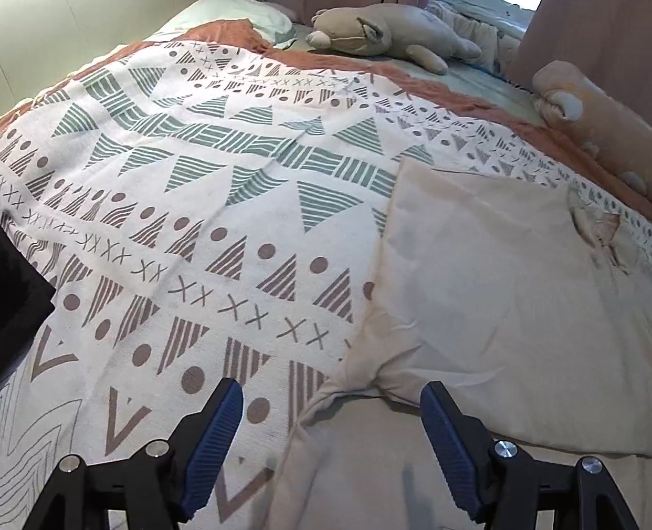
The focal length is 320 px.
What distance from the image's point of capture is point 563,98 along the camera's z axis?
24.33 inches

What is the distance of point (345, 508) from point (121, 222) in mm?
292

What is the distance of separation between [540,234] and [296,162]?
0.975 feet

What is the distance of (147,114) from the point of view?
0.412m

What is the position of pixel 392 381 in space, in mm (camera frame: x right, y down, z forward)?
(39, 67, 178)

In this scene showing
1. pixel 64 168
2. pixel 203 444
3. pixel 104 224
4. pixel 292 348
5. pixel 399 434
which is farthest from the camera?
pixel 64 168

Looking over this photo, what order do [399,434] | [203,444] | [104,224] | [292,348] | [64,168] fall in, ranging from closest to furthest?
[203,444]
[399,434]
[292,348]
[104,224]
[64,168]

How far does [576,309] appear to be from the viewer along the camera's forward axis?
0.826 ft

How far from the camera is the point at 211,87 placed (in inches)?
19.15

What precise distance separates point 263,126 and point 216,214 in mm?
191

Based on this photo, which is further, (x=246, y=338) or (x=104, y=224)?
(x=104, y=224)

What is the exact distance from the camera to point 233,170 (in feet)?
1.088

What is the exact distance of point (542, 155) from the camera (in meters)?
0.497

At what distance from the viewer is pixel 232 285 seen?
0.229 metres

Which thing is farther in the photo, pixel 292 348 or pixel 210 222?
pixel 210 222

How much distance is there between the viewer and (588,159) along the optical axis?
0.556m

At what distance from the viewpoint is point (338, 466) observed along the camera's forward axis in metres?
0.153

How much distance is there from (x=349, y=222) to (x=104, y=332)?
0.224 meters

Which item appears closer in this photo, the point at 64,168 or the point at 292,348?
the point at 292,348

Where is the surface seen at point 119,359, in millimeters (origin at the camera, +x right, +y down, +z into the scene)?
(-138, 59, 177)

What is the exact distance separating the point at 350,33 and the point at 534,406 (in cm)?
90.9

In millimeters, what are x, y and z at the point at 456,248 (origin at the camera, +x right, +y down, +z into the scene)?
(123, -18, 288)

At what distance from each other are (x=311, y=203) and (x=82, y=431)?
26.7 centimetres
